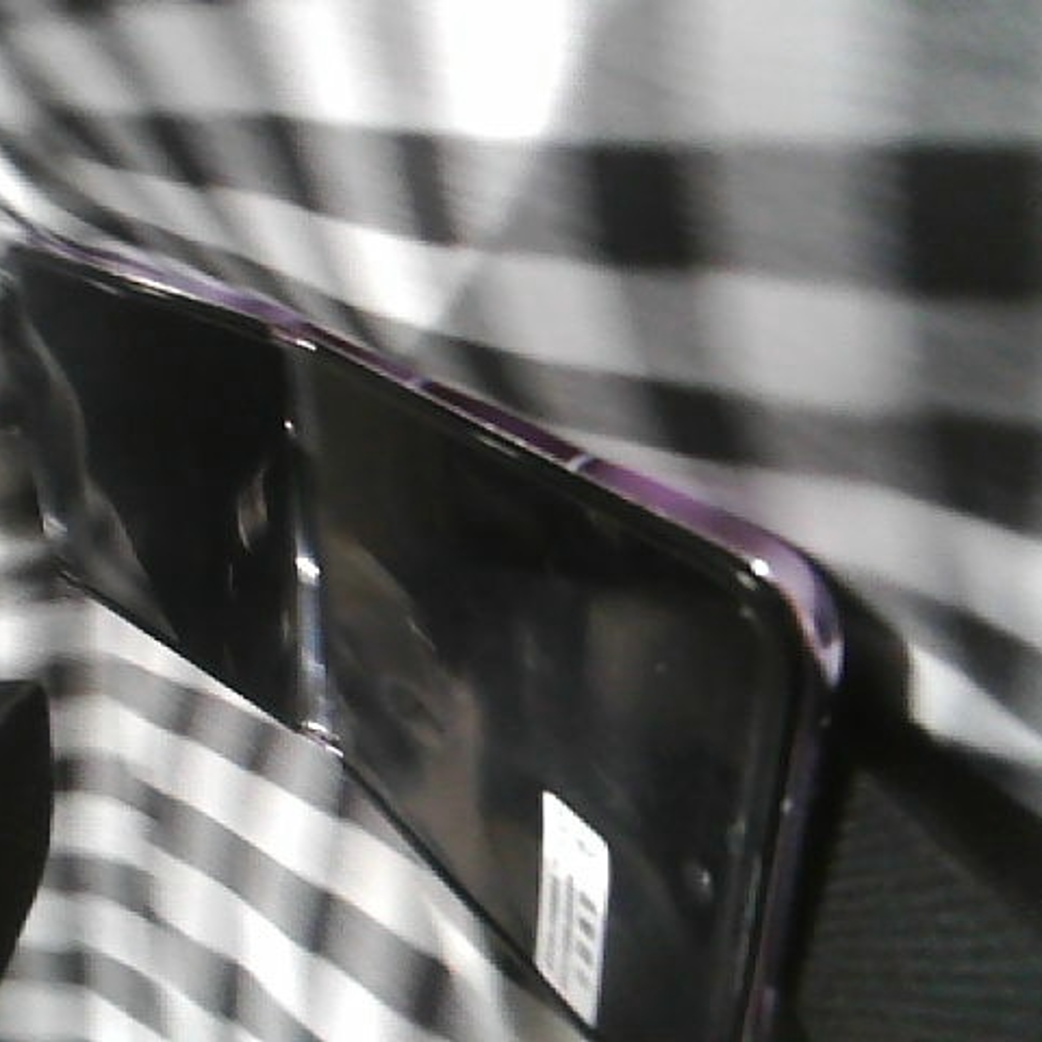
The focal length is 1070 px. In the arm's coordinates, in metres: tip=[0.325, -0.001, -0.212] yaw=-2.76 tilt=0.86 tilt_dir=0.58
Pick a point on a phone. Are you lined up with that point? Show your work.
Phone: at (420, 654)
Spot straight below the gripper: (450, 725)
Gap right in the image ≈ -0.005 m
Gap up in the image ≈ 0.006 m
Image right, in the arm's axes = (cos(yaw), sin(yaw)) = (cos(-2.76), sin(-2.76)) = (-0.928, -0.372)
Image up, in the arm's axes = (-sin(yaw), cos(yaw)) = (0.372, -0.928)
Move = gap right * image right + gap up * image up = -0.005 * (-0.928, -0.372) + 0.006 * (0.372, -0.928) = (0.007, -0.004) m
Goal = tip + move = (0.325, -0.001) + (0.007, -0.004) = (0.332, -0.005) m
Distance to move = sqrt(0.007^2 + (-0.004)^2) = 0.008 m
Lined up (within 0.02 m)? 0.008 < 0.02, so yes
